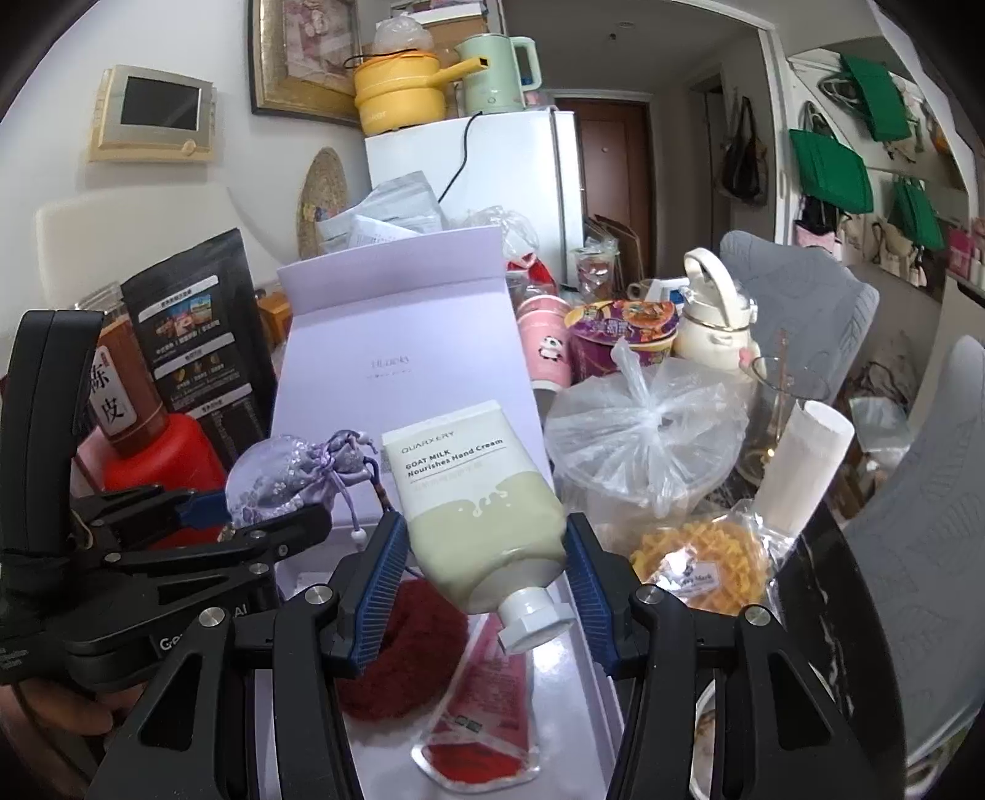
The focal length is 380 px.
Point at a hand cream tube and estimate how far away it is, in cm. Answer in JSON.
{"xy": [473, 492], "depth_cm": 12.1}
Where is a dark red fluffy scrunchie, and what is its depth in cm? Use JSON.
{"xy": [407, 652], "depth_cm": 18.0}
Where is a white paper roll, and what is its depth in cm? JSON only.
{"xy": [807, 467], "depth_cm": 19.1}
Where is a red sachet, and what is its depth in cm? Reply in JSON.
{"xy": [486, 714], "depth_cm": 17.4}
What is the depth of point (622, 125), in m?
2.60
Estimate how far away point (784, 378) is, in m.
0.29
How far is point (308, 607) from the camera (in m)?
0.07
